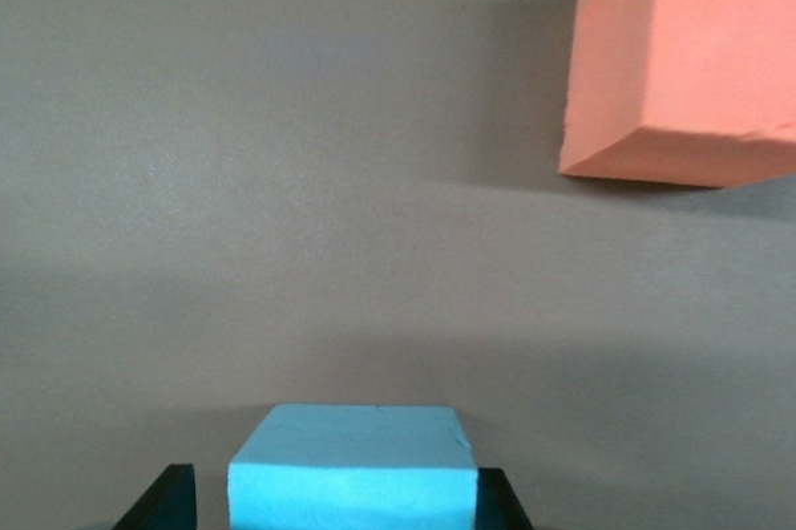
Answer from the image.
> In the wrist-mounted camera's frame, is an up or a down shift needed to point at the orange cube at (682, 72)? Tell me briefly.
The gripper should go up.
> What is the fingertip distance to the block at (352, 506)? Report lengths in m. Tell me briefly.
approx 0.040 m
> Checking: how far is the orange cube at (682, 72) from my camera right now? Report lengths in m. Tell me briefly.
I'd say 0.120 m.
> Tell me which way, left or right, the TCP should go for the orange cube at (682, 72). Tell me briefly.
Right, no doubt.
